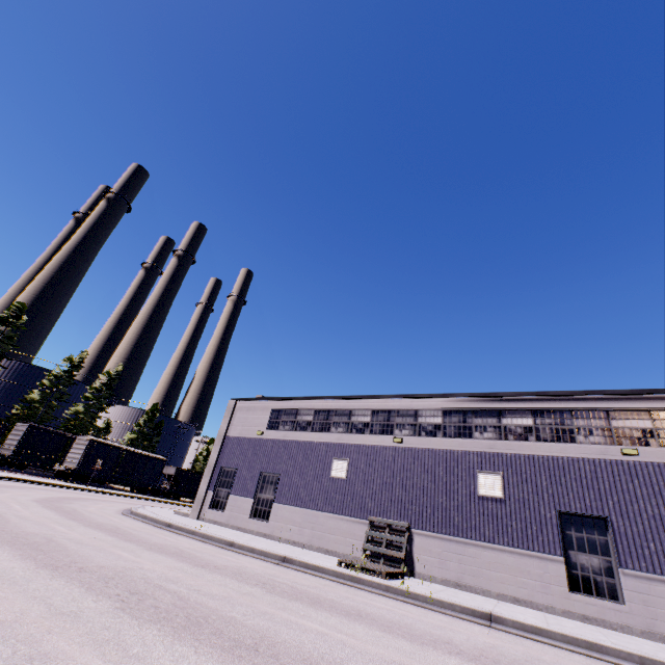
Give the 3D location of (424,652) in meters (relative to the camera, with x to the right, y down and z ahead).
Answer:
(1.58, 5.49, 5.71)

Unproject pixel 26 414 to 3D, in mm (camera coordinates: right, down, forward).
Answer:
(-39142, 10433, 42531)

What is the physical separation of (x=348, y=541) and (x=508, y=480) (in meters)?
7.74

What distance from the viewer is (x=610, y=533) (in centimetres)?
1157

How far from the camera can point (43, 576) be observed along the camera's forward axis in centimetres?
560

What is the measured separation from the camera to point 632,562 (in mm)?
10945

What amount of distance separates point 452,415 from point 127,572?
45.7 ft

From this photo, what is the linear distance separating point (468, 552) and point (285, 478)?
32.8ft

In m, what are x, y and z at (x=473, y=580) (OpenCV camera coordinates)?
(5.38, 9.47, 12.70)

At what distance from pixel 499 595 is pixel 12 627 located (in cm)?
1427

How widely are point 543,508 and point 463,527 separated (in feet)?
10.3

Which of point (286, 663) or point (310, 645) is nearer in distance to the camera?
point (286, 663)

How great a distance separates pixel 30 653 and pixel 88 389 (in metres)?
58.0

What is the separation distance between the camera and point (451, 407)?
1644cm

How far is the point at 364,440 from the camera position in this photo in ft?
58.6

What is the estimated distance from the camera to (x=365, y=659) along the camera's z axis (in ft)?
15.9

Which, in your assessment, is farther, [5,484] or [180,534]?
[5,484]

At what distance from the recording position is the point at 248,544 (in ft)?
43.2

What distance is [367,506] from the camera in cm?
1603

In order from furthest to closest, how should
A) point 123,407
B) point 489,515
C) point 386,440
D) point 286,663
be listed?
point 123,407, point 386,440, point 489,515, point 286,663

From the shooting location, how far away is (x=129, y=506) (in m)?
24.7

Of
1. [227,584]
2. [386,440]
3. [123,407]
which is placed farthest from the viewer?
[123,407]

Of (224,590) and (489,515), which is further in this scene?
(489,515)
